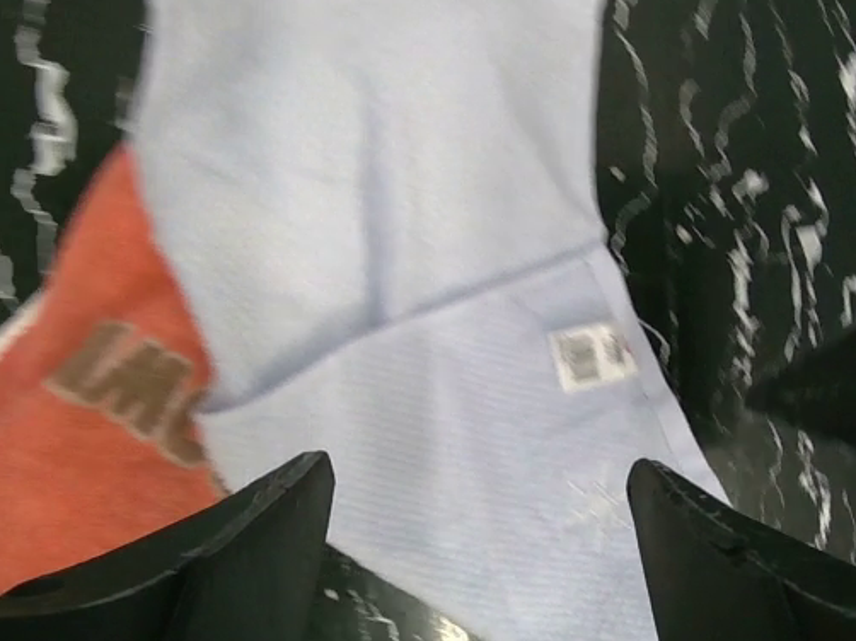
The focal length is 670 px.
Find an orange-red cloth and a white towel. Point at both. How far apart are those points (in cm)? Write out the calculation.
Orange-red cloth: pixel (72, 454), depth ~ 26.6 cm
White towel: pixel (364, 147), depth ~ 29.4 cm
Difference across the image ~ 17.5 cm
Depth difference = 29.4 - 26.6 = 2.8 cm
Straight-line distance = sqrt(difference across the image**2 + depth difference**2) = sqrt(17.5**2 + 2.8**2) = 17.7 cm
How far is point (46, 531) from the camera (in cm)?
26.3
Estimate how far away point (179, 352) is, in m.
0.277
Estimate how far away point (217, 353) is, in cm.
26.7
